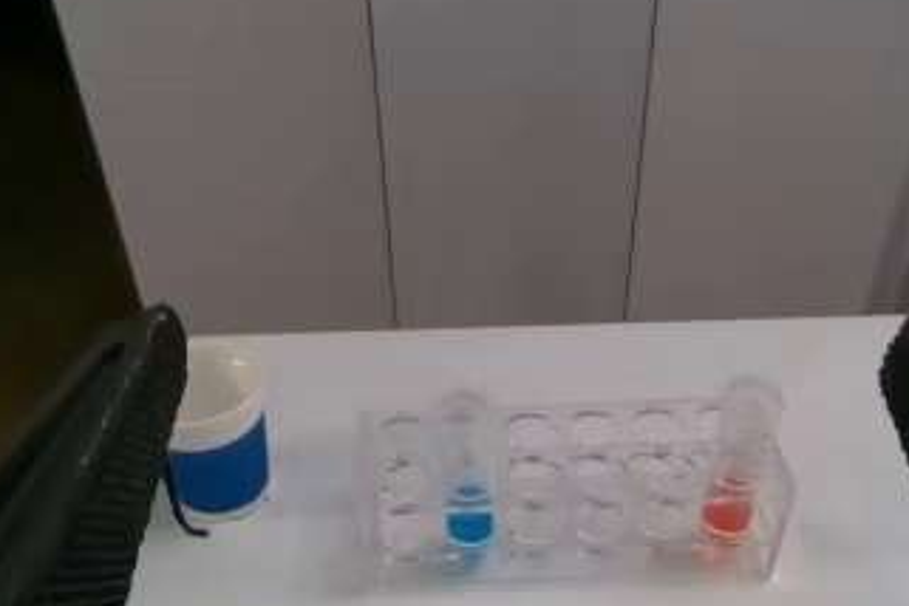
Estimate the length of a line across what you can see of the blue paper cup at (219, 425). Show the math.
Physical span: about 10.8 cm
Edges: (219, 344), (219, 519)
Apparent span = 519 - 344 = 175 px
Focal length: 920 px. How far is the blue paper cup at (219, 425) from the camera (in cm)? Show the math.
Distance from the camera = focal length * physical span / apparent span = 920 * 10.8 / 175 = 56.8 cm
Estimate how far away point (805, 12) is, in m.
1.110
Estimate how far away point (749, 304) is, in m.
1.410
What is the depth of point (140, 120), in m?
1.235
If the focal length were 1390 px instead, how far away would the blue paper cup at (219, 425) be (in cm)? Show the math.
Distance from the camera = focal length * physical span / apparent span = 1390 * 10.8 / 175 = 85.8 cm
